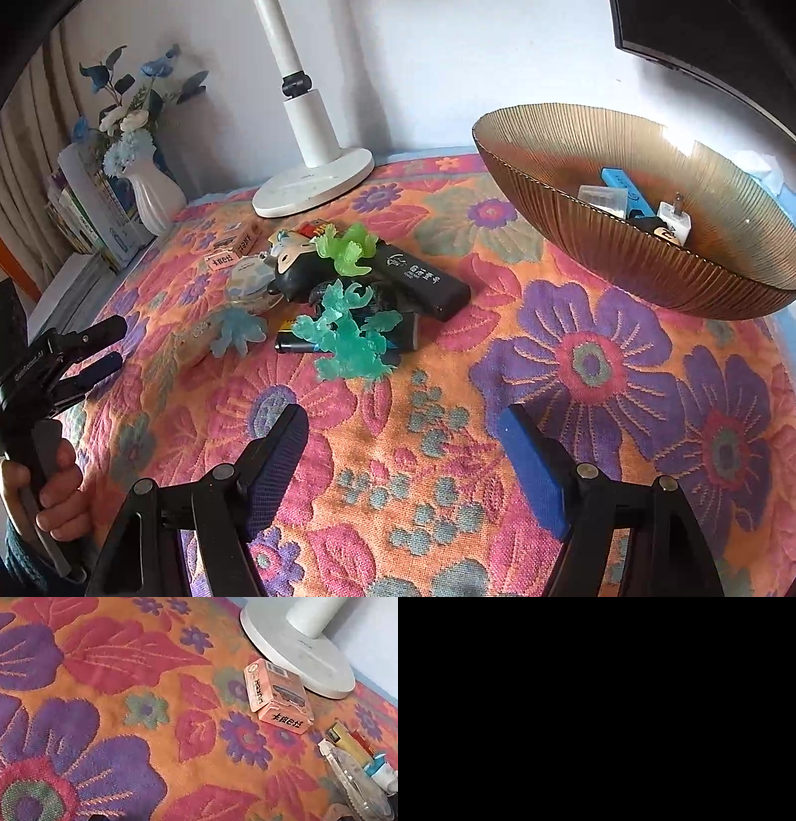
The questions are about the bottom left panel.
the pink card box at (277, 696) width across:
5.7 cm
the pink card box at (277, 696) observed depth:
21.4 cm
